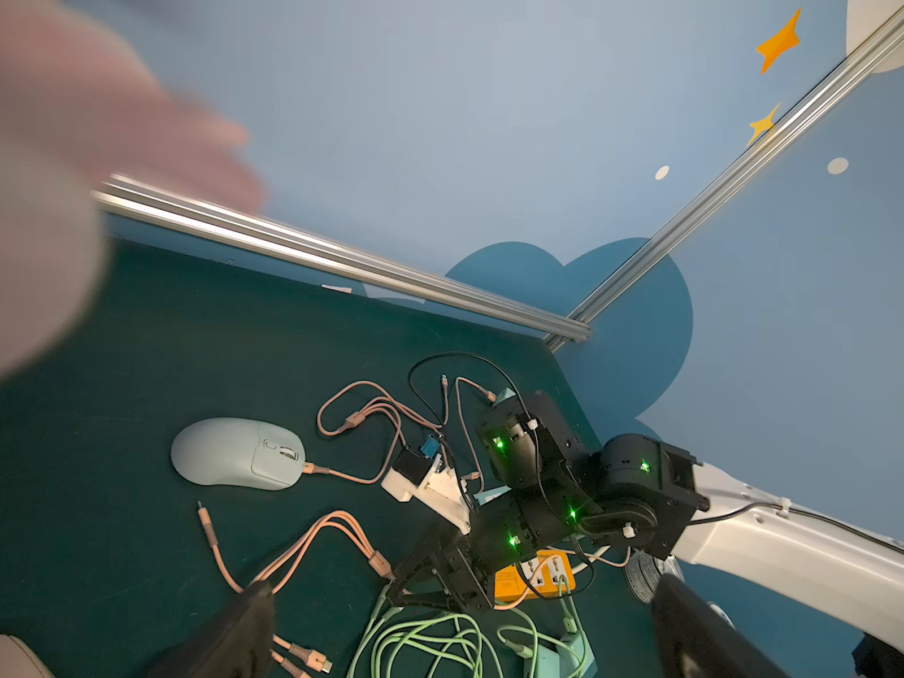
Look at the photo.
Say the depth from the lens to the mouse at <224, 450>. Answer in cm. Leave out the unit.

32.9

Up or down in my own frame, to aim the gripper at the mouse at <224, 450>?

down

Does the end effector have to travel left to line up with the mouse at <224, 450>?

yes

